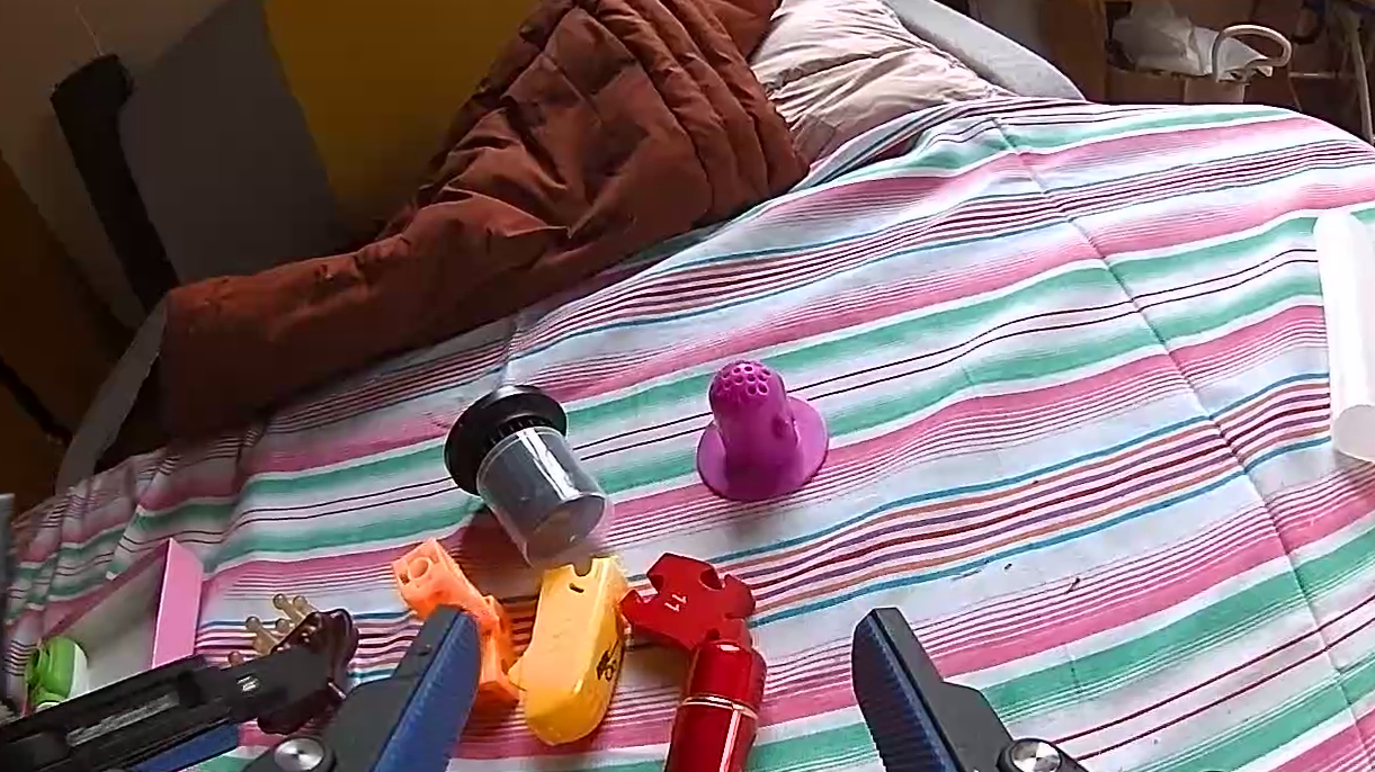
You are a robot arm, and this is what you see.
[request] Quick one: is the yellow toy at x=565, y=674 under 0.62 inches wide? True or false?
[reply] False
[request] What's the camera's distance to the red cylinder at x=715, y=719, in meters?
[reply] It's 0.195 meters away.
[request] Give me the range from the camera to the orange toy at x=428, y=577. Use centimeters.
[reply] It's about 22.3 centimeters away.
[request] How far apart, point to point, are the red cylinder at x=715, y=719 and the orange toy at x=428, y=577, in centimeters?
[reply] Somewhere around 10.6 centimeters.
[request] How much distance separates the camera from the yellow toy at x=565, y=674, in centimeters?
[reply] 21.8 centimeters from the camera.
